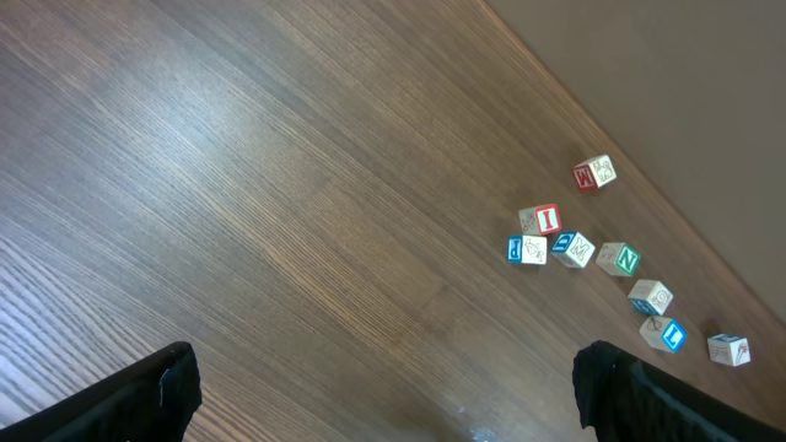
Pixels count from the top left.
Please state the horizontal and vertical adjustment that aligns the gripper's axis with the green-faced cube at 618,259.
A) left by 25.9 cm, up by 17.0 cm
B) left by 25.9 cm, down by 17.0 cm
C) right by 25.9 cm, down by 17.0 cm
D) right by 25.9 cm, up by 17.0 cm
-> C
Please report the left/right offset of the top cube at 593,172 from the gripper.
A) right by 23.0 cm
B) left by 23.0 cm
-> A
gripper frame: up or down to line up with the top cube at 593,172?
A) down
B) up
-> A
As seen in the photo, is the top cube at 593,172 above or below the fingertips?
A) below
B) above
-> B
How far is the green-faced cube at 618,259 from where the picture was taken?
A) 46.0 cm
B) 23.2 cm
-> A
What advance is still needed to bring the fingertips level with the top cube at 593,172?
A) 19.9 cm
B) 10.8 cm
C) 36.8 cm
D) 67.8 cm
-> C
